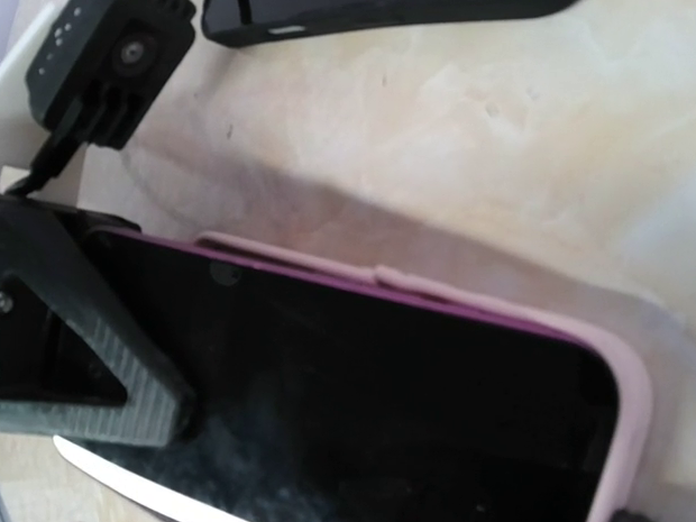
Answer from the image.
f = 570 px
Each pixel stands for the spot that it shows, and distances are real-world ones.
What's the length of the vector from the point at (x=280, y=189) to the point at (x=684, y=37)? A rough figure will do. Don't use digits.
twelve centimetres
What's the length of the vector from the point at (x=245, y=364) to the point at (x=110, y=238)? A rough figure will do. Don't use digits.
six centimetres
What's the length of the vector from the point at (x=231, y=156) to the point at (x=589, y=452)? A rough figure will do. Don't use digits.
fifteen centimetres
Who's farther from the camera here, the point at (x=245, y=364) or the point at (x=106, y=73)?
the point at (x=106, y=73)
Please compare the point at (x=589, y=452) and the point at (x=110, y=238) and say which is nearer to the camera.
the point at (x=589, y=452)
Is the distance from the camera to the point at (x=684, y=37) greater than the distance to the point at (x=280, y=189)? (Y/N)
N
